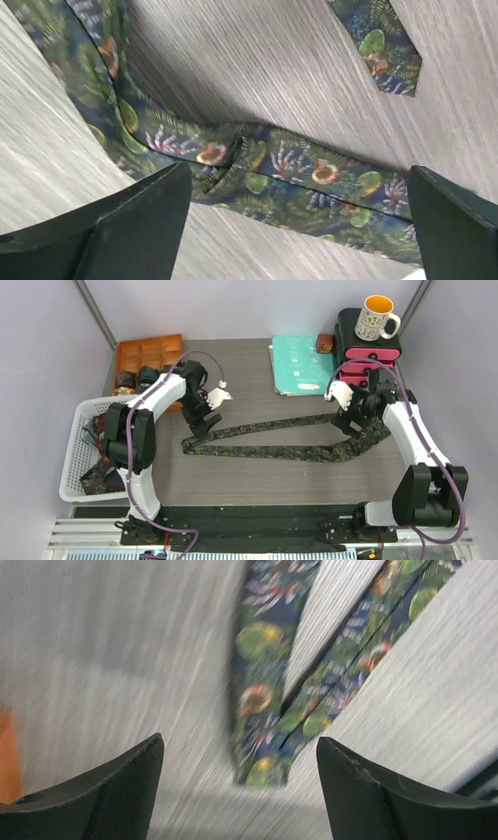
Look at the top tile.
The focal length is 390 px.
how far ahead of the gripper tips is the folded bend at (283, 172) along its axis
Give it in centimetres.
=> 6.8
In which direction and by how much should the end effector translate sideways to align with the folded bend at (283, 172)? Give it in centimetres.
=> left: 1.2
